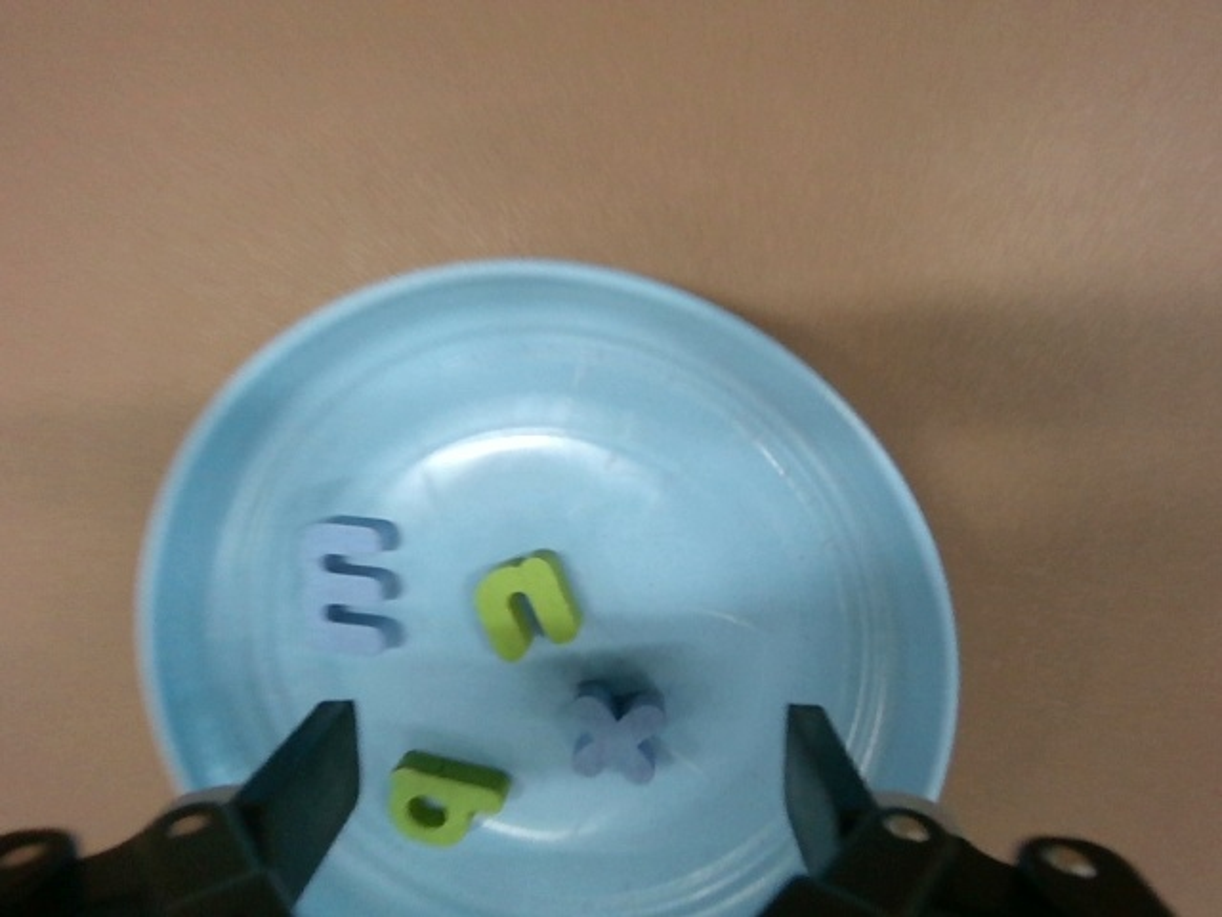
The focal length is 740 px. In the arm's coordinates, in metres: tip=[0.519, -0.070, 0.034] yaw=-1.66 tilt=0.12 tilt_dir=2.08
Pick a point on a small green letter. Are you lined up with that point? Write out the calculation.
Small green letter: pixel (529, 606)
Spot straight below the gripper: (588, 688)
Error right in the image ≈ -0.016 m
Error up in the image ≈ 0.021 m
Image right, in the arm's axes = (cos(yaw), sin(yaw)) = (cos(-1.66), sin(-1.66)) = (-0.089, -0.996)
Image up, in the arm's axes = (-sin(yaw), cos(yaw)) = (0.996, -0.089)
Move = error right * image right + error up * image up = -0.016 * (-0.089, -0.996) + 0.021 * (0.996, -0.089) = (0.022, 0.014) m
Target = tip + move = (0.519, -0.070) + (0.022, 0.014) = (0.541, -0.056) m
Length of the move = sqrt(0.022^2 + 0.014^2) = 0.026 m
Lined up (within 0.02 m)? 0.026 >= 0.02, so no
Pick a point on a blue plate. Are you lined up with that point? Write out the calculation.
Blue plate: pixel (800, 497)
Spot straight below the gripper: (588, 688)
Error right in the image ≈ 0.053 m
Error up in the image ≈ 0.051 m
Image right, in the arm's axes = (cos(yaw), sin(yaw)) = (cos(-1.66), sin(-1.66)) = (-0.089, -0.996)
Image up, in the arm's axes = (-sin(yaw), cos(yaw)) = (0.996, -0.089)
Move = error right * image right + error up * image up = 0.053 * (-0.089, -0.996) + 0.051 * (0.996, -0.089) = (0.046, -0.057) m
Target = tip + move = (0.519, -0.070) + (0.046, -0.057) = (0.565, -0.127) m
Length of the move = sqrt(0.046^2 + (-0.057)^2) = 0.073 m
Lined up (within 0.02 m)? 0.073 >= 0.02, so no
